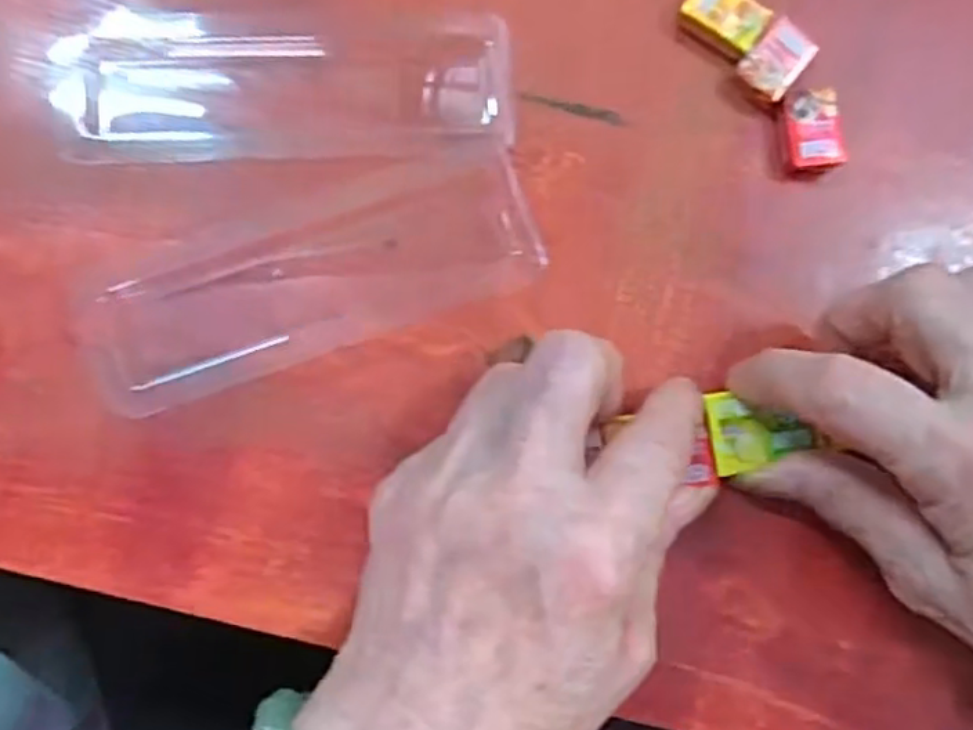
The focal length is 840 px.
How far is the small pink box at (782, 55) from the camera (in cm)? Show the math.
Endpoints: (802, 31), (749, 93)
Actual span: about 2.6 cm
Span in pixels = sqrt((802 - 749)^2 + (93 - 31)^2) = 82 px
Distance = focal length * actual span / span in pixels = 840 * 2.6 / 82 = 26.6 cm
